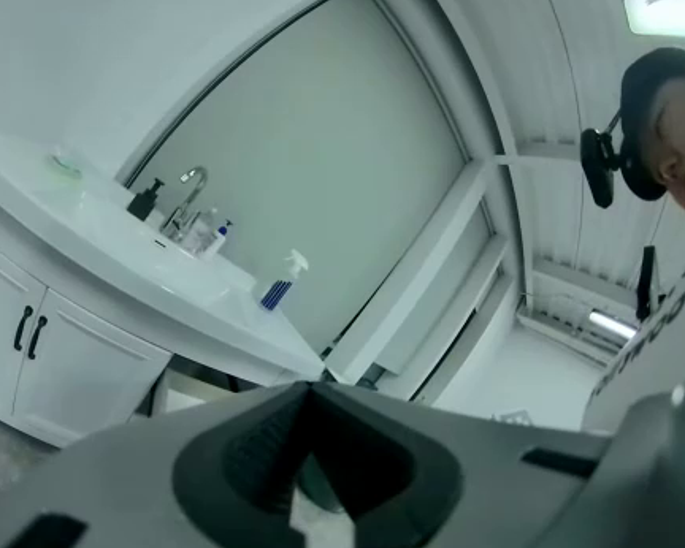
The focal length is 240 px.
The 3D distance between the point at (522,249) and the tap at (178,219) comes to 3.57m.
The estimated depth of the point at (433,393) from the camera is 2.76m.
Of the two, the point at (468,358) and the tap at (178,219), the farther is the point at (468,358).
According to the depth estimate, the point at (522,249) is 2.78m from the camera.
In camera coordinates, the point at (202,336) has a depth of 0.46m.
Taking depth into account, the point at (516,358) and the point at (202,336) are 4.57m apart.
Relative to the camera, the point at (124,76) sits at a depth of 0.46m.
